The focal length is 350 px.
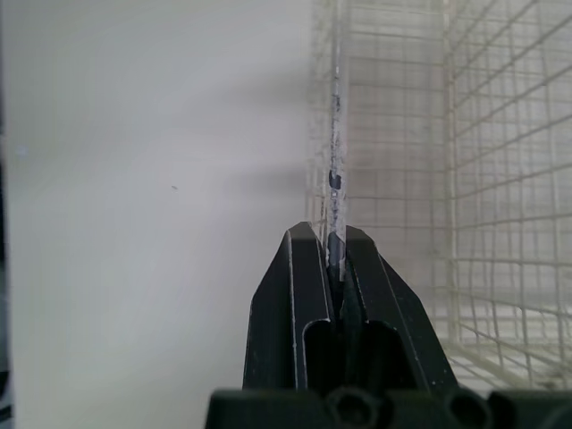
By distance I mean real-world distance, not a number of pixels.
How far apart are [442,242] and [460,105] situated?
0.229 ft

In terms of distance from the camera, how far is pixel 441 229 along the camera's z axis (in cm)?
17.1

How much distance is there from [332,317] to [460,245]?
130mm

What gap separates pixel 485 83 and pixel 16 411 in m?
0.275

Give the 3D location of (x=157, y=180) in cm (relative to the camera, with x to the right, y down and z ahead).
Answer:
(-6.2, -1.6, 16.8)

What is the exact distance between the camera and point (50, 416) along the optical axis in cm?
15.9

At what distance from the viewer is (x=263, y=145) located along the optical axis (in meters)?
0.171

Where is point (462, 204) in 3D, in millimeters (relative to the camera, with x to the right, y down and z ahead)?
(87, -4, 171)

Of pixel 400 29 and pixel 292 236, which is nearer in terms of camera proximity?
pixel 292 236

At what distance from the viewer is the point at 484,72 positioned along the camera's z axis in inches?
6.89

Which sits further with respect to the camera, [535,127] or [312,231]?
[535,127]

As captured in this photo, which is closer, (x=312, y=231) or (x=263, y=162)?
(x=312, y=231)

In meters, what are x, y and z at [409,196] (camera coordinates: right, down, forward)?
(0.062, -0.009, 0.174)

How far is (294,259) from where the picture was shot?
7.2 cm

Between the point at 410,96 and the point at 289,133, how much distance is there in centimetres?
6.6

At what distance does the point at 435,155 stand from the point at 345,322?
0.135 meters

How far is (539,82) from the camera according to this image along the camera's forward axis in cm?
17.2

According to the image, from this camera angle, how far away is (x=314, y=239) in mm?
77

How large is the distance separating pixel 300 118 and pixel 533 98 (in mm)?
116

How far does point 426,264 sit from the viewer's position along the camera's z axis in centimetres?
16.9

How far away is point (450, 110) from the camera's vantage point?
0.175m
